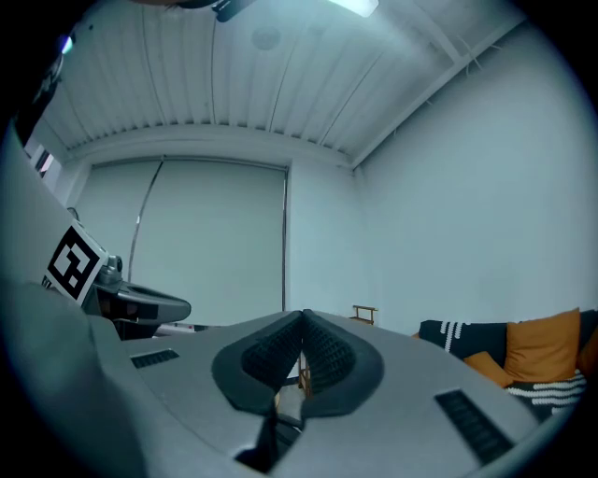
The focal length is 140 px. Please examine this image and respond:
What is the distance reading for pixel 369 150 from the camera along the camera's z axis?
7.106ft

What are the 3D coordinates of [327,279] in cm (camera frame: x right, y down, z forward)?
(36.8, 50.8, 179.2)

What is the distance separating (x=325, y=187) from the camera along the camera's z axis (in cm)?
223.9

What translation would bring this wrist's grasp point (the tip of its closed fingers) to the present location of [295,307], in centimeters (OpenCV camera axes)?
(-3.2, 72.3, 144.8)

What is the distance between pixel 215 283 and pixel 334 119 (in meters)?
2.92

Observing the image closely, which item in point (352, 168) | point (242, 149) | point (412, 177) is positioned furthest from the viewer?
point (352, 168)

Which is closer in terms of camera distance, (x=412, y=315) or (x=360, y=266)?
(x=412, y=315)

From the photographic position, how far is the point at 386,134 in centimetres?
178.9

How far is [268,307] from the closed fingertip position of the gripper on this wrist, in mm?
1833

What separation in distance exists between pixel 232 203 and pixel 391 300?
263.4 cm

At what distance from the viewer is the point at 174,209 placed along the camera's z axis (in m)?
1.59

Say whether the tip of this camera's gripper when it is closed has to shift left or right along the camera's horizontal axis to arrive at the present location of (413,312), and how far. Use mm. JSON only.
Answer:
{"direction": "right", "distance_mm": 1389}

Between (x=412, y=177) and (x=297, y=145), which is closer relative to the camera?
(x=412, y=177)

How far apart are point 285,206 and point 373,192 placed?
5.021ft

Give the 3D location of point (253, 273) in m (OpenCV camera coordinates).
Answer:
(-0.585, 0.421, 1.766)

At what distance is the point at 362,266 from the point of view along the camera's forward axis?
2041 millimetres

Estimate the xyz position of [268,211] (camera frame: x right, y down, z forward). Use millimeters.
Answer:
(-453, -433, 2068)

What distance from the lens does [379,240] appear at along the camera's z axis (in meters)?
2.04

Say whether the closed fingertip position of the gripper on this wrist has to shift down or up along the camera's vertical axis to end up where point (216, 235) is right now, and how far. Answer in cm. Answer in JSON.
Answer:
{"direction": "up", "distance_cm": 11.6}

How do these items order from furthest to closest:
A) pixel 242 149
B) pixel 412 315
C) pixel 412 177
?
pixel 242 149 > pixel 412 177 > pixel 412 315

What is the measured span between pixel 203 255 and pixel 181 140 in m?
1.88

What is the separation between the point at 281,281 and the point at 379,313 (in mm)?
1528

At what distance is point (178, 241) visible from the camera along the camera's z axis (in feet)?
5.02

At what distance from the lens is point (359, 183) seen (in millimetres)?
2486

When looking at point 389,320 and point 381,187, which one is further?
point 381,187

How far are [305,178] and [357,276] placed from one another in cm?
169.7

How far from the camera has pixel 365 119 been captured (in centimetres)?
175.2
